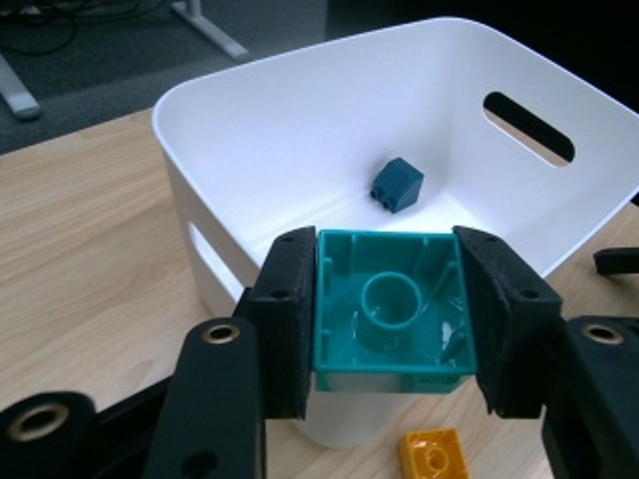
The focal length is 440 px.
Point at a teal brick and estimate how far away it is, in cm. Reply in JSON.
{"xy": [392, 310], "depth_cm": 10.0}
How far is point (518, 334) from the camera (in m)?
0.073
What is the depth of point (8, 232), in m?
0.315
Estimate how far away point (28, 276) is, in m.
0.297
